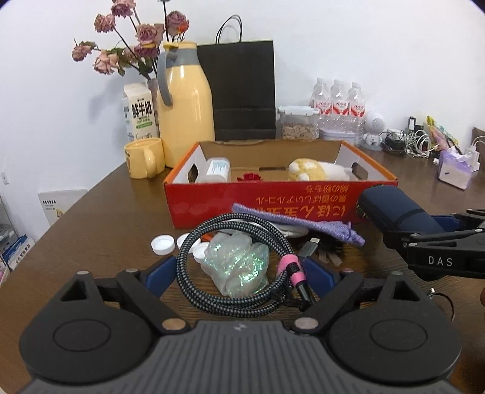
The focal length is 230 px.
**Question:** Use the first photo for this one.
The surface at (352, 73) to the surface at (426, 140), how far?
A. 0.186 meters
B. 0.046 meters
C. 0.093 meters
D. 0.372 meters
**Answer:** D

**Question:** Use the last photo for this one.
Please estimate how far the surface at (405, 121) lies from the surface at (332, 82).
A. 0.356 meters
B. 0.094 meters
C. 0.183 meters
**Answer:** A

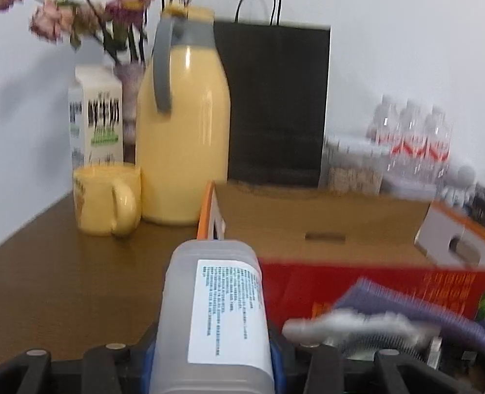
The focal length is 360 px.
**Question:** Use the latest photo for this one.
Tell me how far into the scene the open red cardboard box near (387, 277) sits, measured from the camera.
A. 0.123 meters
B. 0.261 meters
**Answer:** B

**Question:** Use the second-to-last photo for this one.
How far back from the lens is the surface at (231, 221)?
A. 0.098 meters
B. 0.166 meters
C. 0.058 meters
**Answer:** B

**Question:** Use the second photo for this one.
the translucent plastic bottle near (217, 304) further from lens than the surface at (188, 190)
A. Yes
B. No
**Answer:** B

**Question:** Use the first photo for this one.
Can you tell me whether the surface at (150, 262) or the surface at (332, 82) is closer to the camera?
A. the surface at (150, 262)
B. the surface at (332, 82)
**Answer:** A

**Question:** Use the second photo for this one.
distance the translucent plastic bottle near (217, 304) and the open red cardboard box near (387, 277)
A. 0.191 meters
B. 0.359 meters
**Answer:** A

